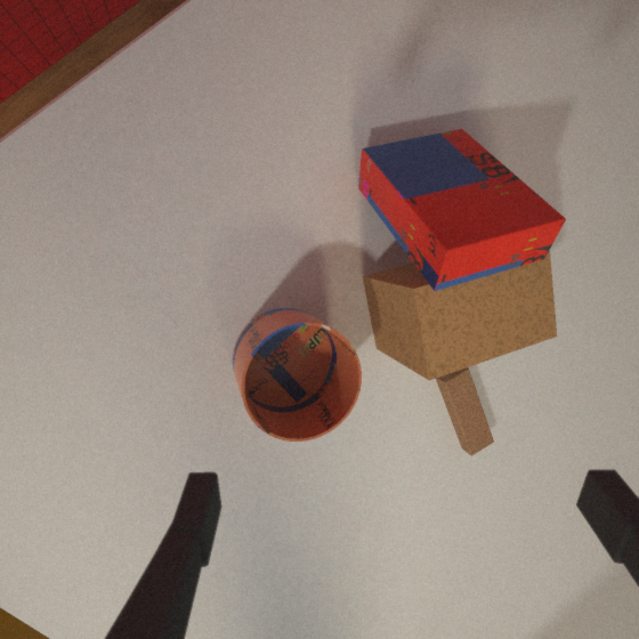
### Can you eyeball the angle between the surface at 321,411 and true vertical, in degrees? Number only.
0

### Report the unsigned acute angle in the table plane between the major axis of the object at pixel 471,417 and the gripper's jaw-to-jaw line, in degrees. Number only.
66

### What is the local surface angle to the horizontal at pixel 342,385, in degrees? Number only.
90

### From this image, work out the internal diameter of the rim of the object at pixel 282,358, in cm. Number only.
6.5

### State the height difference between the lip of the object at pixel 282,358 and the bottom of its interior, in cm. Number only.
5.0

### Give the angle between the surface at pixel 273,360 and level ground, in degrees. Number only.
0

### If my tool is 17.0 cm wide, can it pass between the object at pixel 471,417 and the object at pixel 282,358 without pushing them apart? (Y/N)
N

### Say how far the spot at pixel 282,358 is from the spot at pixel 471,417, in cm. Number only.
15.1

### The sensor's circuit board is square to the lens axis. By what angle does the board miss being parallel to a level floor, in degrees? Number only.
20

